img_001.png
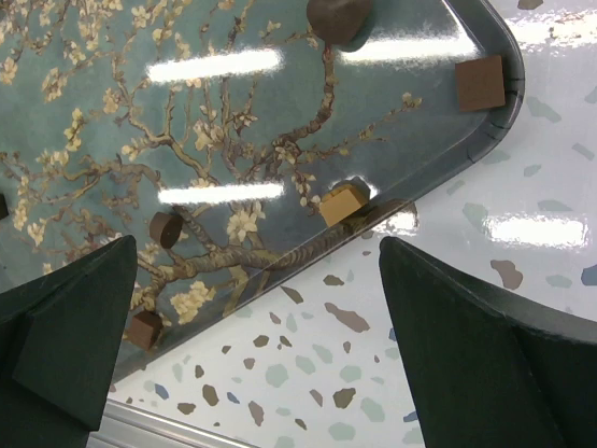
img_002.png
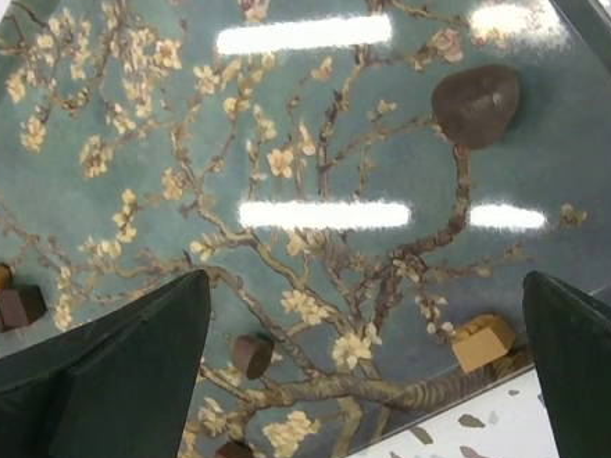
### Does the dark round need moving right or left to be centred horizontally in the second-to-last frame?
Right

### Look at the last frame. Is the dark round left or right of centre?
Right

